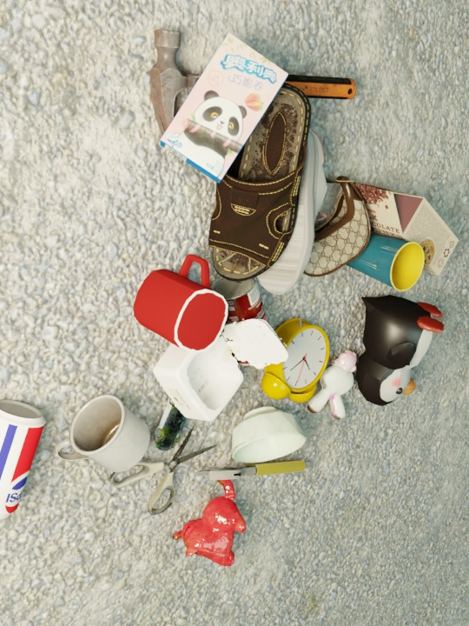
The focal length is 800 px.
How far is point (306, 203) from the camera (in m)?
1.06
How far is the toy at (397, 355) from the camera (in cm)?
136.3
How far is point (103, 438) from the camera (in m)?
1.01
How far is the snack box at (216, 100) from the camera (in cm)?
95.2
